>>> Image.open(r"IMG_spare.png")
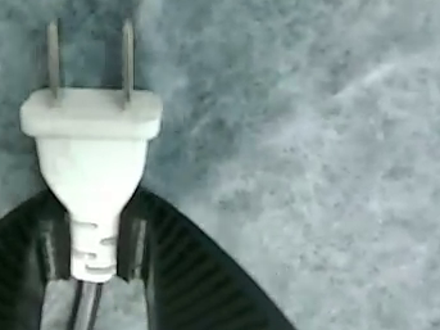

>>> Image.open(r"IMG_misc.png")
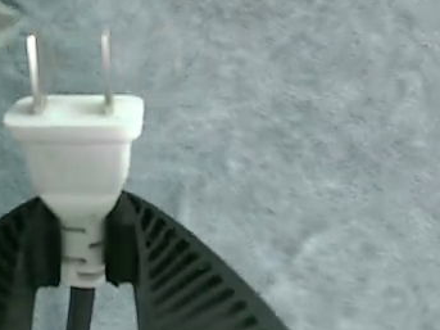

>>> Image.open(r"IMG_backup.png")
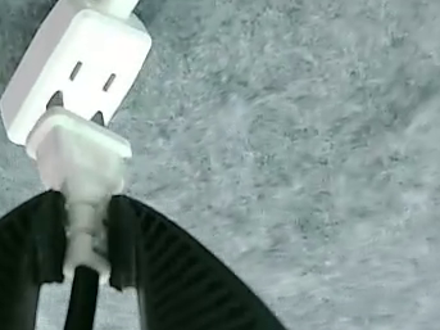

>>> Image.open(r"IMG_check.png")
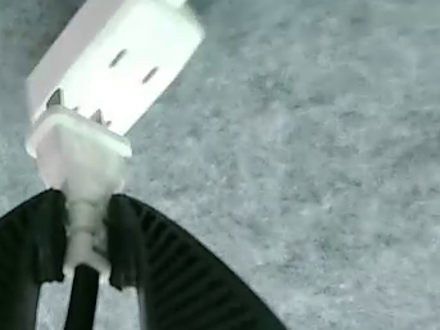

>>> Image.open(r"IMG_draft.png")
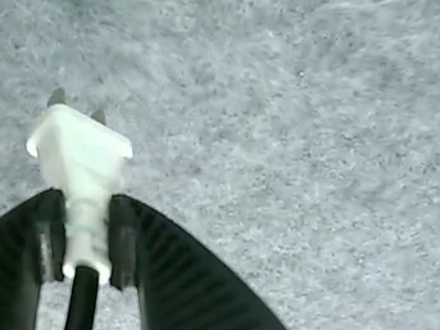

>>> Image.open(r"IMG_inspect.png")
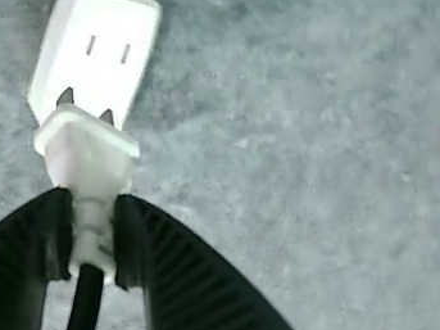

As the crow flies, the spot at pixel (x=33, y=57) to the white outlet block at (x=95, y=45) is 3.0 cm.
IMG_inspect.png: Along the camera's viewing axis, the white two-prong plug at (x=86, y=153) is 13.7 cm out.
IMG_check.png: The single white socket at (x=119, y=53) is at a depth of 15.3 cm.
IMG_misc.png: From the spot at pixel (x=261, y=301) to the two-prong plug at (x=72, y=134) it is 4.7 cm.
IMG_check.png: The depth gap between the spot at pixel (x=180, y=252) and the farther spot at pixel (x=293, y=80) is 9.0 cm.
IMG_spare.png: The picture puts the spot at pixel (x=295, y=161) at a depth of 13.9 cm.
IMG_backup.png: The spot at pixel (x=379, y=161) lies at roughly 24.2 cm from the camera.
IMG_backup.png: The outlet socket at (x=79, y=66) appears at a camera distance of 16.4 cm.
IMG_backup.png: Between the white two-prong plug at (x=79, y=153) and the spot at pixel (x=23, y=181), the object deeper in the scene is the spot at pixel (x=23, y=181).
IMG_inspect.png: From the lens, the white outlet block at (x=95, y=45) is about 19.1 cm away.
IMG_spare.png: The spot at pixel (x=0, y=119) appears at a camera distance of 12.7 cm.
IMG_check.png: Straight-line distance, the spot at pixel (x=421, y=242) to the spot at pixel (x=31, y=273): 18.3 cm.
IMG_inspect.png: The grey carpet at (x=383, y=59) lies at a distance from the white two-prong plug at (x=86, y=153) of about 18.6 cm.
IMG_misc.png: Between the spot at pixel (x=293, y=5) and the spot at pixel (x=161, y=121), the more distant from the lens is the spot at pixel (x=293, y=5).
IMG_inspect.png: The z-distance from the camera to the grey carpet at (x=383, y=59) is 28.2 cm.
